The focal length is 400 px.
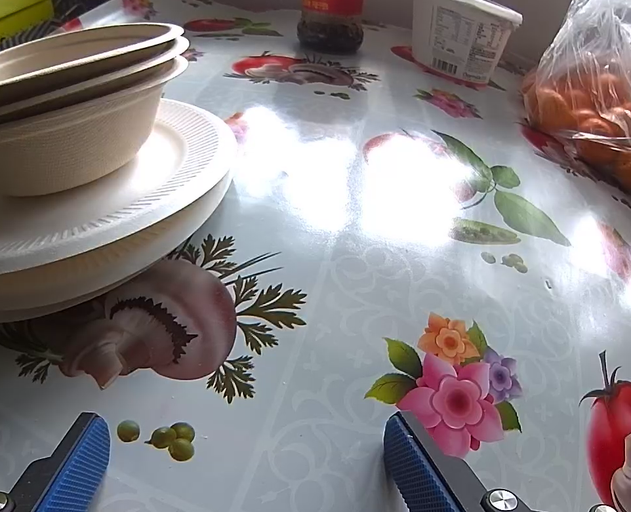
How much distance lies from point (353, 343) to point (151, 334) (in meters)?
0.07

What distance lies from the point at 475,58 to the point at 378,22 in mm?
217

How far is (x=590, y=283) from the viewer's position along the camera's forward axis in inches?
7.18

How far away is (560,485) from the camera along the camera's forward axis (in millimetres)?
109

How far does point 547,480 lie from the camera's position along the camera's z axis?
11.0cm

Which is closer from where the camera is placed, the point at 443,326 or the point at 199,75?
the point at 443,326

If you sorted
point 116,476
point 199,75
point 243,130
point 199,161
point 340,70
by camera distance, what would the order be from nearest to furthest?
point 116,476 < point 199,161 < point 243,130 < point 199,75 < point 340,70

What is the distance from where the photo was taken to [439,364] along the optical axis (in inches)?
5.43

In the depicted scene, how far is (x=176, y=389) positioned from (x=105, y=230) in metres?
0.06

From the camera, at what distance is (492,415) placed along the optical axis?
12.6 cm

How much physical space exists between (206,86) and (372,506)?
0.28m

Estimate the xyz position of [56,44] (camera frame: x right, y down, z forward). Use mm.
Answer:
(-144, -134, 180)

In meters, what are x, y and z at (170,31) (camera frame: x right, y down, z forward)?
(-0.063, -0.110, 0.162)

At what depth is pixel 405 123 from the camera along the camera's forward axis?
265 mm

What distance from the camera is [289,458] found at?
4.28 inches

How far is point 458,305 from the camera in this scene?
0.16 metres

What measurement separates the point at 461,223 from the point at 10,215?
213mm

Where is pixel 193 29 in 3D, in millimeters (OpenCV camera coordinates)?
(-130, -273, 409)

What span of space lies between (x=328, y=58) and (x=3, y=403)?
0.37 m

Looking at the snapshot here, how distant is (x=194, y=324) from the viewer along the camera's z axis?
137mm

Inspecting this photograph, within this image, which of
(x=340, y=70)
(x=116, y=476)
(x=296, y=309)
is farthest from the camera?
(x=340, y=70)

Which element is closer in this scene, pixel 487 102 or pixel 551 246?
pixel 551 246

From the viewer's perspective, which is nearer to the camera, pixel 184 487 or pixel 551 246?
pixel 184 487
